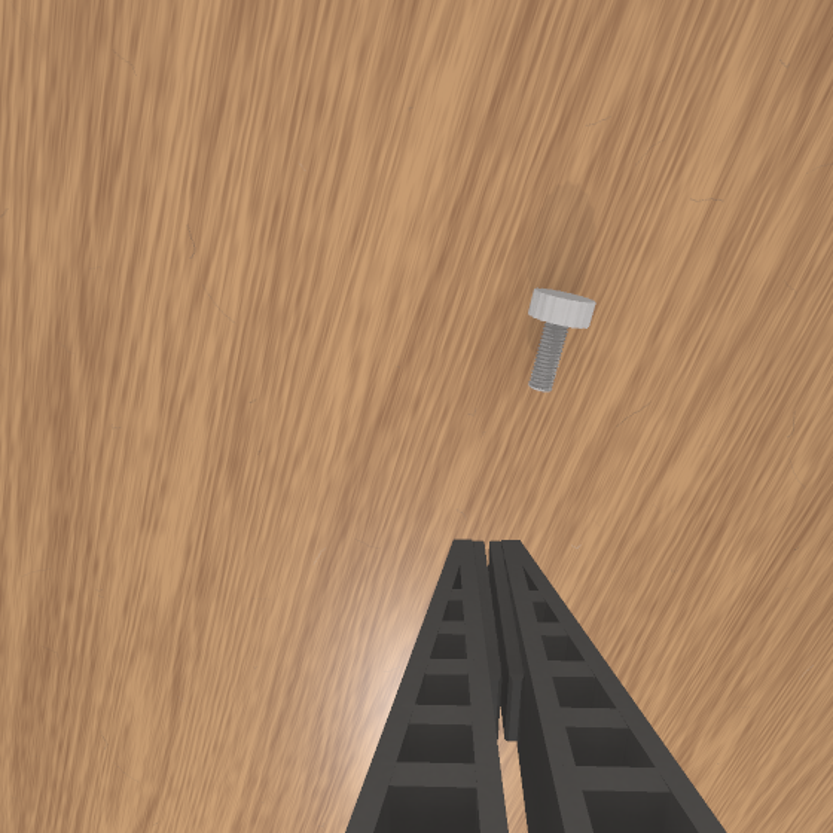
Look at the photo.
How far should I advance the hand so its fingertips are level with the bolt? Round it. Tell me briefly.
Answer:
9 centimetres more.
How far should I advance the hand so its fingertips are level with the spot at (808,744)? Round it. Tell me briefly.
Answer:
10 centimetres more.
How far should I advance the hand so its fingertips are level with the spot at (595,15)? Round it. Tell me briefly.
Answer:
10 centimetres more.
How far should I advance the hand so its fingertips are level with the spot at (487,113)? Round it. Tell me briefly.
Answer:
10 centimetres more.
With depth held fixed, what translation aligns the gripper with the bolt? Round it. Tell me briefly.
Answer:
Roughly 3 centimetres right and 2 centimetres up.
Need to align with the spot at (487,113): what's my horizontal and vertical correction? Round it. Answer in a sentence.
Answer:
Slide 0 centimetres right and 9 centimetres up.
